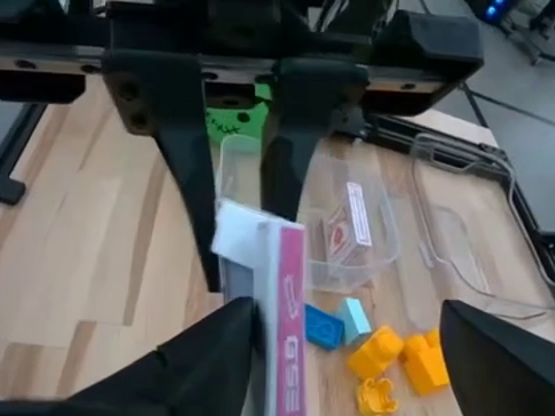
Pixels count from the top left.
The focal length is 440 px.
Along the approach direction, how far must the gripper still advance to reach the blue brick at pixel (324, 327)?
29.8 cm.

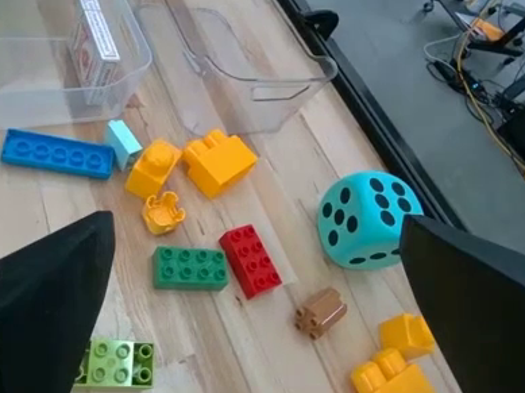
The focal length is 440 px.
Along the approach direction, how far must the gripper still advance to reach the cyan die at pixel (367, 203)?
29.5 cm.

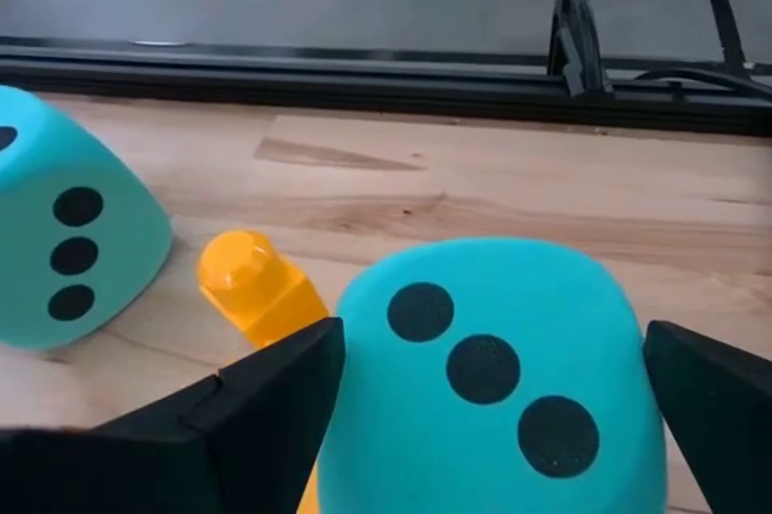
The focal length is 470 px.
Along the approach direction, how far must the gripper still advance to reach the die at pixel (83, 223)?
8.3 cm.

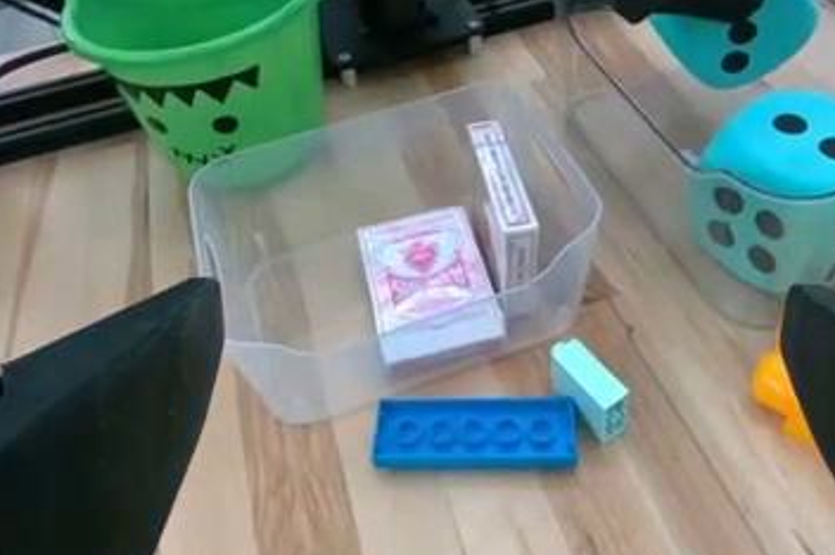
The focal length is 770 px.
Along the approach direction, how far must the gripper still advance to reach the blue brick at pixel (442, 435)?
21.2 cm.

